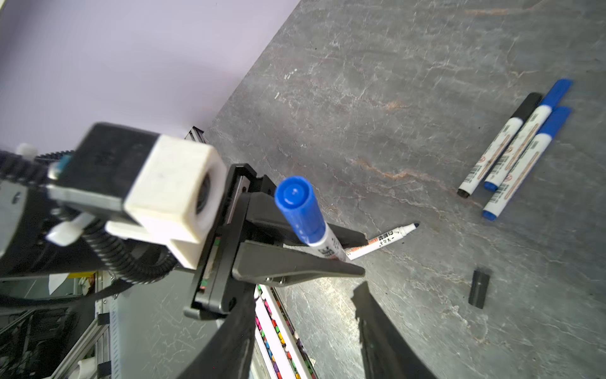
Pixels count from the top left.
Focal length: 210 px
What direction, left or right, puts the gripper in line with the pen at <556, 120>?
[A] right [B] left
[A] right

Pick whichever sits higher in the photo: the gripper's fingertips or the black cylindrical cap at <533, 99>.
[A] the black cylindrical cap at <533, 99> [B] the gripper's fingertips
[A] the black cylindrical cap at <533, 99>

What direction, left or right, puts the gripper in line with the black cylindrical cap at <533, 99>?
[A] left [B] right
[B] right

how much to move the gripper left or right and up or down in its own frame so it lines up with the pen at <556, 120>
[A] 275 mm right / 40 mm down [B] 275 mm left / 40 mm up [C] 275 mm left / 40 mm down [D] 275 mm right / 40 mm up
[D] 275 mm right / 40 mm up

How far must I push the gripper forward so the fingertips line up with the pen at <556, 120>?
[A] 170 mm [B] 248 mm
[A] 170 mm

